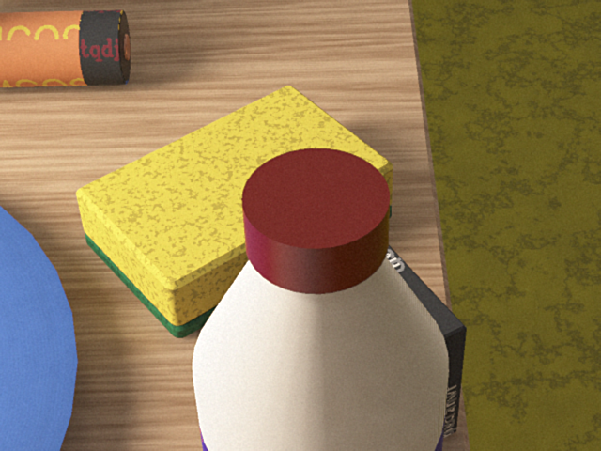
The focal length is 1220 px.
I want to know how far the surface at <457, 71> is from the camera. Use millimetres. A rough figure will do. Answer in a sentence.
The surface at <457, 71> lies at roughly 1896 millimetres from the camera.

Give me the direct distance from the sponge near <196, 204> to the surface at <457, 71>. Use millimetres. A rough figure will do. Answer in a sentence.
The actual distance between the sponge near <196, 204> and the surface at <457, 71> is close to 1490 millimetres.

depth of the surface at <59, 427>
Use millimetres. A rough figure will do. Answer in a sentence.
The surface at <59, 427> appears at a camera distance of 395 millimetres.

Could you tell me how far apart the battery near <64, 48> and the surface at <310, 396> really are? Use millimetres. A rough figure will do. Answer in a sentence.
Measured in 3D, the distance from the battery near <64, 48> to the surface at <310, 396> is 313 millimetres.

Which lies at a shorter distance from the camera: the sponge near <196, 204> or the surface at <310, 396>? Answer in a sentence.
Of the sponge near <196, 204> and the surface at <310, 396>, the shallower in depth is the surface at <310, 396>.

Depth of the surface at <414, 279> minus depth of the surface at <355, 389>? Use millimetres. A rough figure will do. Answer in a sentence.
The surface at <414, 279> is more remote from the camera than the surface at <355, 389> by 129 millimetres.

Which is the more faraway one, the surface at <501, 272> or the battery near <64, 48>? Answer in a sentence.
Of the surface at <501, 272> and the battery near <64, 48>, the more remote from the camera is the surface at <501, 272>.

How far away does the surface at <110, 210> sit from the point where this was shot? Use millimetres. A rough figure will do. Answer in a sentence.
The camera's distance to the surface at <110, 210> comes out to 450 millimetres.

